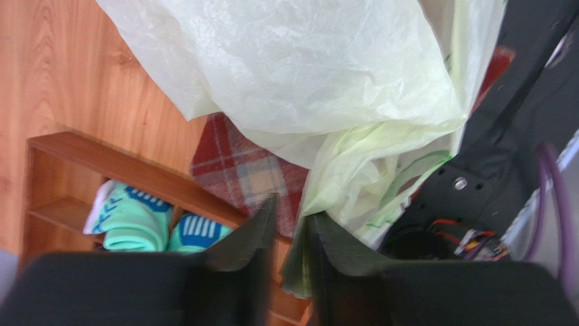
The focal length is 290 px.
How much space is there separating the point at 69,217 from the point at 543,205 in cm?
51.9

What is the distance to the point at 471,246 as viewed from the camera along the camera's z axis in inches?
12.20

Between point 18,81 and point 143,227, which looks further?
point 18,81

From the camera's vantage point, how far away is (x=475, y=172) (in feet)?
0.940

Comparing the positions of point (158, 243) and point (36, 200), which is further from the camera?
point (36, 200)

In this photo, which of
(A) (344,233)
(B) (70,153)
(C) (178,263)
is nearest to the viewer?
(C) (178,263)

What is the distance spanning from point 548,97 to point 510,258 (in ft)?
0.547

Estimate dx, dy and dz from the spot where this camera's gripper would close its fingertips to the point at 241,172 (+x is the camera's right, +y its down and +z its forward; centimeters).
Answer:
(-5.1, -1.3, 14.2)

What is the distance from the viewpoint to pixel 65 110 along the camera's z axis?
344 mm

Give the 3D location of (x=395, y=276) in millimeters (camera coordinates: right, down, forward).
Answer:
(11, 12, 33)

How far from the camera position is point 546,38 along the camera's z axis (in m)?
0.249

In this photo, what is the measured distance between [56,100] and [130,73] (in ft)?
0.344

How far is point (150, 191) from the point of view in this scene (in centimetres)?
30.0

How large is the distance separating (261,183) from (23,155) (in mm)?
327

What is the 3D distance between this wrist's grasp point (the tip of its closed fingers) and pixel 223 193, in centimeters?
16.2

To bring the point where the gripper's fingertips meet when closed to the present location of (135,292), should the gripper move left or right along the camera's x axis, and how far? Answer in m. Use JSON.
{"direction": "left", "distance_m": 0.016}

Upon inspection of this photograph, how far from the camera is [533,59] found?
25.5 cm

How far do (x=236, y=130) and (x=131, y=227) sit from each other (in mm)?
133

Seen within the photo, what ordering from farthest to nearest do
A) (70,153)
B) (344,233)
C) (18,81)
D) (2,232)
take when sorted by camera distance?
(2,232) > (18,81) > (70,153) > (344,233)

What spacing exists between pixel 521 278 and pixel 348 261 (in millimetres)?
44

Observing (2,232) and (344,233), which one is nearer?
(344,233)

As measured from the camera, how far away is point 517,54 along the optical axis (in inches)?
10.09

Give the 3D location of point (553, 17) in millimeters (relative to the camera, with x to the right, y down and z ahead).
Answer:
(218, -125, 245)

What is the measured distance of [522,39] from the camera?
0.253 meters

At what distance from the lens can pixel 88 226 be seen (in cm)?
27.6

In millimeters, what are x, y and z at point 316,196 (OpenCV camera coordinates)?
(10, 13, 122)

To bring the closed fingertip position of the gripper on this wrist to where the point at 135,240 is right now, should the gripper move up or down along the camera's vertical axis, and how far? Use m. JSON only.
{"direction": "down", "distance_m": 0.047}
